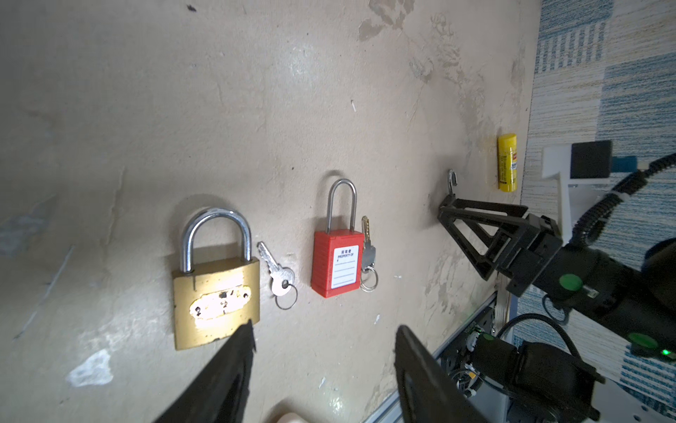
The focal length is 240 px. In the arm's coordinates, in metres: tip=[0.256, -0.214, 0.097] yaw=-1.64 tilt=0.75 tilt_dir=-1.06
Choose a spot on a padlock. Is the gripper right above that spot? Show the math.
Padlock: pixel (217, 288)
Spot straight below the gripper: (254, 284)
Offset right in the picture ≈ -0.022 m
Offset up in the picture ≈ 0.003 m
Picture right, in the arm's axes = (cos(yaw), sin(yaw)) = (cos(-1.64), sin(-1.64)) = (-0.069, -0.998)
Picture up, in the arm's axes = (-sin(yaw), cos(yaw)) = (0.998, -0.069)
Move = offset right × picture right + offset up × picture up = -0.022 × (-0.069, -0.998) + 0.003 × (0.998, -0.069) = (0.005, 0.022) m
New position = tip + move = (0.256, -0.214) + (0.005, 0.022) = (0.261, -0.192) m
Length of the move = √(0.005² + 0.022²) = 0.023 m
Lined up (within 0.02 m)? 0.023 ≥ 0.02, so no
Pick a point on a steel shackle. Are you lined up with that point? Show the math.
Steel shackle: pixel (210, 213)
Spot straight below the gripper: (254, 284)
Offset right in the picture ≈ -0.024 m
Offset up in the picture ≈ 0.042 m
Picture right, in the arm's axes = (cos(yaw), sin(yaw)) = (cos(-1.64), sin(-1.64)) = (-0.069, -0.998)
Picture up, in the arm's axes = (-sin(yaw), cos(yaw)) = (0.998, -0.069)
Move = offset right × picture right + offset up × picture up = -0.024 × (-0.069, -0.998) + 0.042 × (0.998, -0.069) = (0.044, 0.021) m
New position = tip + move = (0.256, -0.214) + (0.044, 0.021) = (0.300, -0.193) m
Length of the move = √(0.044² + 0.021²) = 0.049 m
Lined up (within 0.02 m)? 0.049 ≥ 0.02, so no
